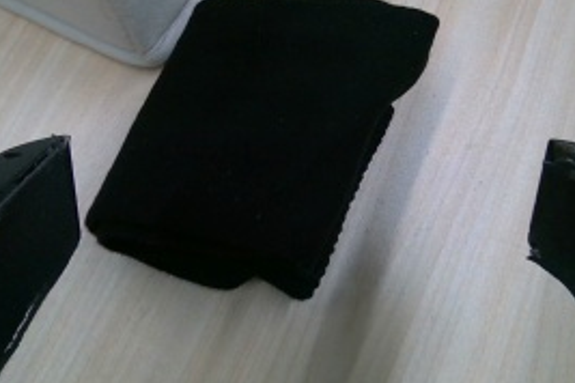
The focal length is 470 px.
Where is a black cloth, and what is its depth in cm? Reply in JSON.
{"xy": [225, 199], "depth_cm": 14.4}
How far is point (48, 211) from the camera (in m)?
0.079
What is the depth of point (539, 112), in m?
0.169
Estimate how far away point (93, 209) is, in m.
0.147
